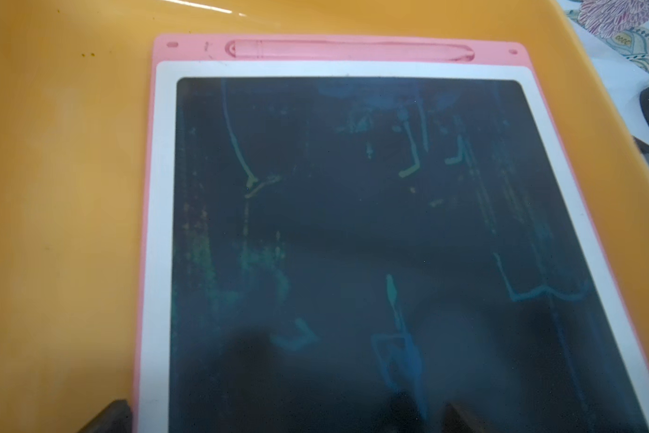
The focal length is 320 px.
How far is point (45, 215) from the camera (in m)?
0.107
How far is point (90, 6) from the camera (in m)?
0.138
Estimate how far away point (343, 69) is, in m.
0.140
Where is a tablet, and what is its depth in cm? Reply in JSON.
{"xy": [378, 279], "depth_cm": 11.2}
